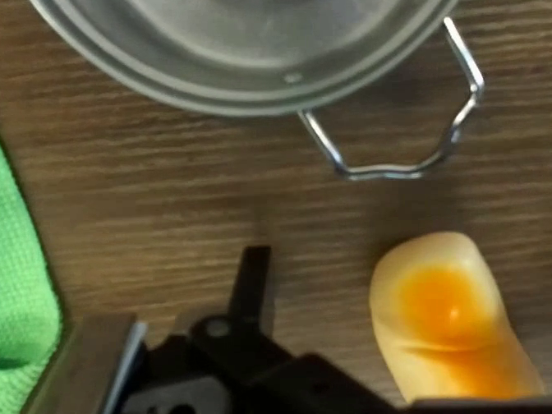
<question>Give the pixel coordinates of the silver pot.</question>
<answer>(268,36)</answer>
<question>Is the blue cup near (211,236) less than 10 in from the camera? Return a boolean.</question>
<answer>Blue cup not found</answer>
<question>Checking: how far is the point at (233,121) from my camera right now (inches)? Digits only.</question>
<answer>6.3</answer>
<question>Give an estimate of the distance between the point at (304,11) and the point at (333,29). Give it in inches. Digits only.</question>
<answer>0.3</answer>
